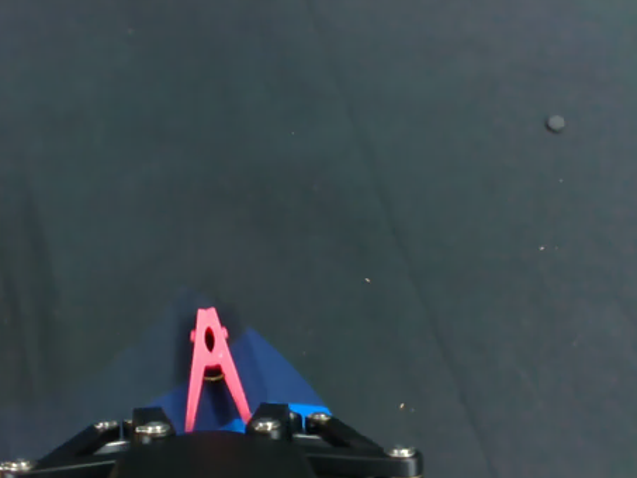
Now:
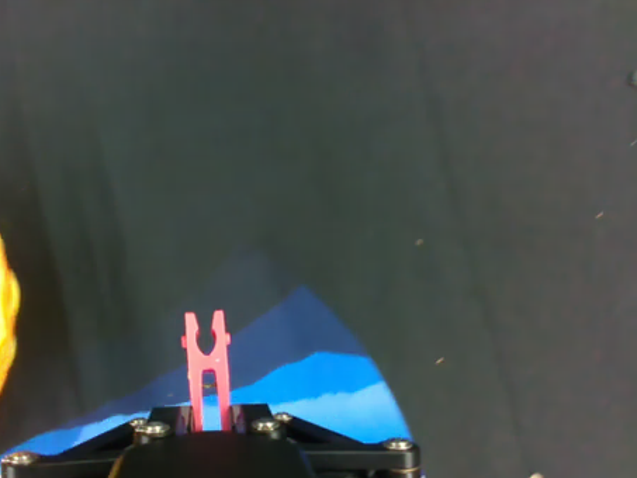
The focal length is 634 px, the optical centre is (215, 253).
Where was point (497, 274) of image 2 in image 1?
[450, 310]
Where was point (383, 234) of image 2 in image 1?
[330, 273]
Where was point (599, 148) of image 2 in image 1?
[530, 187]
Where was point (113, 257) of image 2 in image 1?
[42, 307]
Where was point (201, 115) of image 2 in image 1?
[140, 163]
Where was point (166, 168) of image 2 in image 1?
[103, 213]
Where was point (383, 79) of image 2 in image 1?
[317, 129]
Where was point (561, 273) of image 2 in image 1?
[515, 307]
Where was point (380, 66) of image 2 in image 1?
[314, 118]
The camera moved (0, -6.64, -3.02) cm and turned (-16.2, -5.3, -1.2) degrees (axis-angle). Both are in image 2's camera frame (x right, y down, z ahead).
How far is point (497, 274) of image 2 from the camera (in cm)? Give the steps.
Same point in image 1: (450, 310)
Lens distortion: small
With the camera's turn undone = (450, 310) rotated by (16.2, 5.3, 1.2) degrees = (524, 133)
Parallax in y = 133 - 274 = -141 px
Pixels from centre = 133 - 253 = -120 px
Depth = (focal length · move down - pixels from centre · move ahead) / parallax = (634 · (-6.64) - (-120) · (-3.02)) / (-141) = (-4209.76 - 362.4) / (-141) = -4572.16 / (-141) = 32.4 cm
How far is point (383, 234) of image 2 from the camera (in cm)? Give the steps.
Same point in image 1: (330, 273)
Lens distortion: small
With the camera's turn undone = (330, 273) rotated by (16.2, 5.3, 1.2) degrees = (398, 92)
Parallax in y = 92 - 234 = -142 px
Pixels from centre = 92 - 253 = -161 px
Depth = (focal length · move down - pixels from centre · move ahead) / parallax = (634 · (-6.64) - (-161) · (-3.02)) / (-142) = (-4209.76 - 486.22) / (-142) = -4695.98 / (-142) = 33.1 cm
